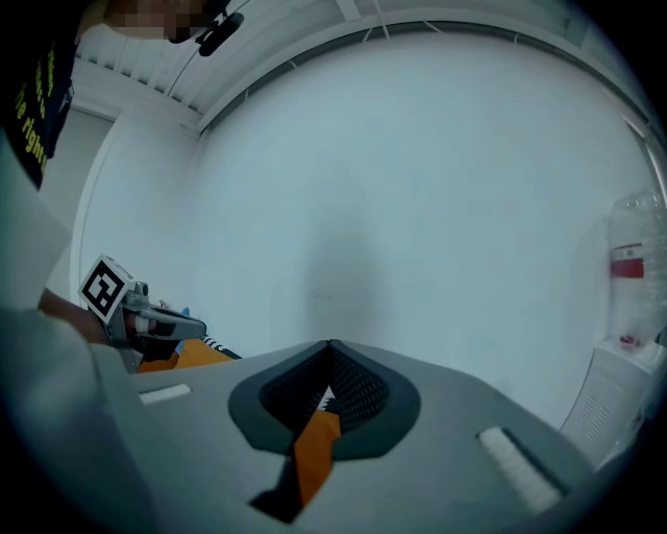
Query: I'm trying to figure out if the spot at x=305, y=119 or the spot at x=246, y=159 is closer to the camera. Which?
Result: The spot at x=305, y=119.
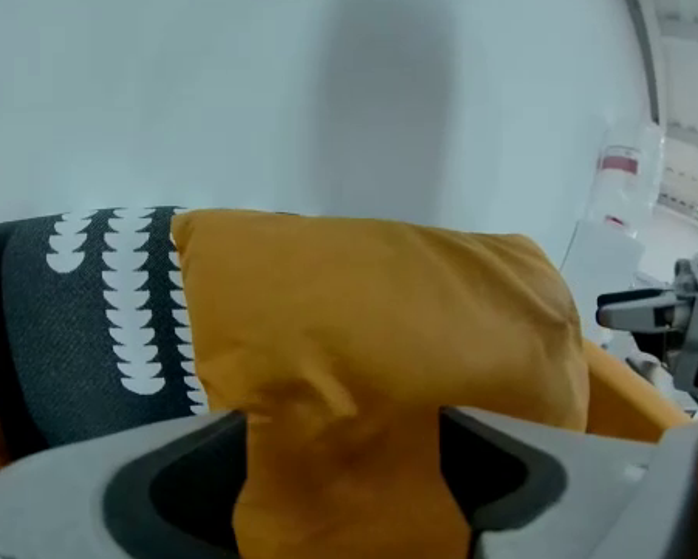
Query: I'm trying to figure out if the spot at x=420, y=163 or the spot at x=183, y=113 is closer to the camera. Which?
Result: The spot at x=183, y=113.
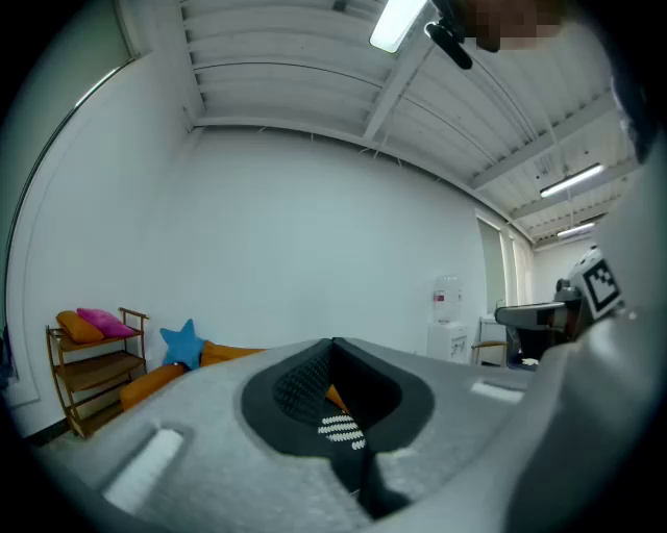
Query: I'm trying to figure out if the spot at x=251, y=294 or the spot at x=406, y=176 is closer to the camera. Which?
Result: The spot at x=251, y=294.
